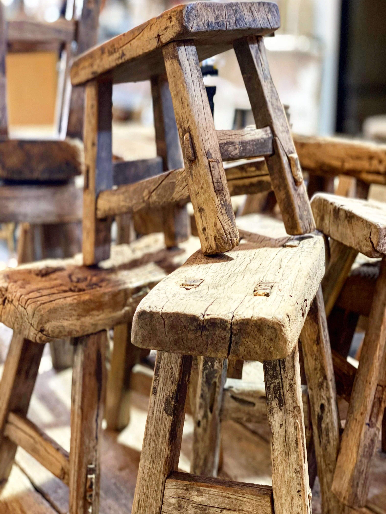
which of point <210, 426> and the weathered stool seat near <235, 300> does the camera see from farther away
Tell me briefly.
Farther: point <210, 426>
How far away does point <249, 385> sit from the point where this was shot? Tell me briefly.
Somewhere near 1.47m.
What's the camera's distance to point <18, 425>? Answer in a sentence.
That's 1.49m.
